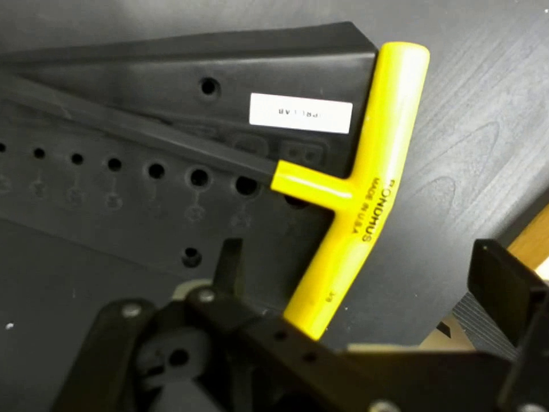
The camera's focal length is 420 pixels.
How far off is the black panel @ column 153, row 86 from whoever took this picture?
I'd estimate 6.6 in.
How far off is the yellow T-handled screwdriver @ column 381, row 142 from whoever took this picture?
I'd estimate 6.3 in.
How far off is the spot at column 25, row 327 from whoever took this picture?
I'd estimate 9.1 in.
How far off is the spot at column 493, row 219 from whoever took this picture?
I'd estimate 10.4 in.
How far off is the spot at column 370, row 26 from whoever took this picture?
I'd estimate 8.2 in.
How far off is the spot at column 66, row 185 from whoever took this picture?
I'd estimate 7.1 in.
